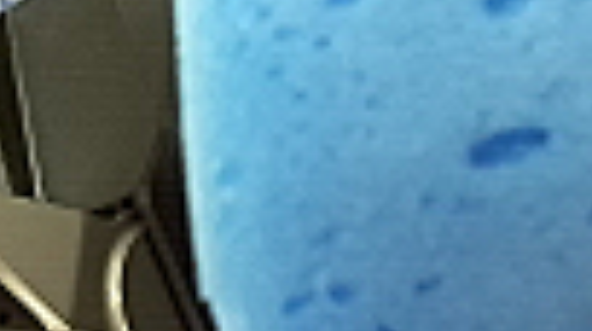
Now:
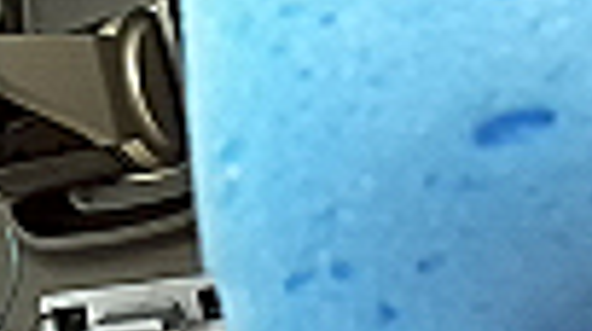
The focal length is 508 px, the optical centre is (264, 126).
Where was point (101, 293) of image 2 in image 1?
out of view
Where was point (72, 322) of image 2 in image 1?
out of view
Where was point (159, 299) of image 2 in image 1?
out of view
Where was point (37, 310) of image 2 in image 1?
out of view
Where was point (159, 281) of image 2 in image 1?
out of view
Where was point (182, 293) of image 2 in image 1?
out of view
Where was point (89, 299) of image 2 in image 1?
out of view
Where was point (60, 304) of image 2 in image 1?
out of view
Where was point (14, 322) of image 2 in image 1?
out of view
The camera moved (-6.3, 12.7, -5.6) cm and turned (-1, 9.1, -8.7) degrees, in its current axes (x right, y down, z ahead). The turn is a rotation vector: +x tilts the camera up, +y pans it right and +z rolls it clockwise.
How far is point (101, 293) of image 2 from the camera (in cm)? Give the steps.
Same point in image 1: out of view, so can't triangulate
Estimated depth ≈ 45.4 cm
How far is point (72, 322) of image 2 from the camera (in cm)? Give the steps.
Same point in image 1: out of view, so can't triangulate
Estimated depth ≈ 46.8 cm
